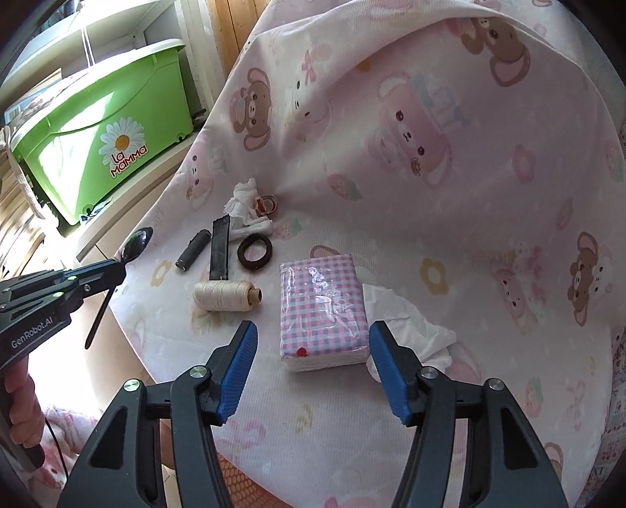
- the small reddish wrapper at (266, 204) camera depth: 24.9 cm
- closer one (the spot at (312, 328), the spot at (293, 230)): the spot at (312, 328)
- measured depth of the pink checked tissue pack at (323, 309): 13.9 cm
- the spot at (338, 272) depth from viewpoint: 15.6 cm
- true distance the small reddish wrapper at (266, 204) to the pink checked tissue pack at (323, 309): 15.3 cm
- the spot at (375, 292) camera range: 14.6 cm
